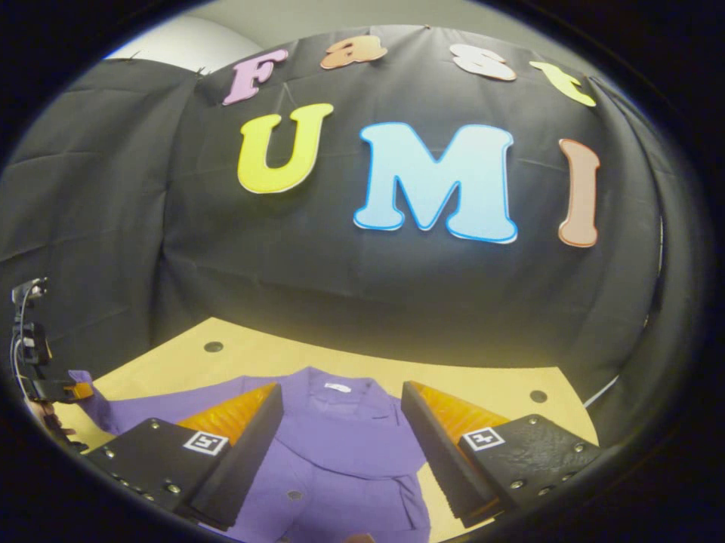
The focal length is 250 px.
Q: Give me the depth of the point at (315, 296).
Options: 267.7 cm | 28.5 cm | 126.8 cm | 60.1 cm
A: 60.1 cm
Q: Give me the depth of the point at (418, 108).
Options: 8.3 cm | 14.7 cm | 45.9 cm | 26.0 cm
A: 45.9 cm
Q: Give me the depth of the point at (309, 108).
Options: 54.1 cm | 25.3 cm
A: 54.1 cm
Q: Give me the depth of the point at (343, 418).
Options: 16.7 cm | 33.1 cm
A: 33.1 cm
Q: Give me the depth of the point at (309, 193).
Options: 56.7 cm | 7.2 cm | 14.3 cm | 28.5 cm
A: 56.7 cm
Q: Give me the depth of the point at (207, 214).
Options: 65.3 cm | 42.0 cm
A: 65.3 cm
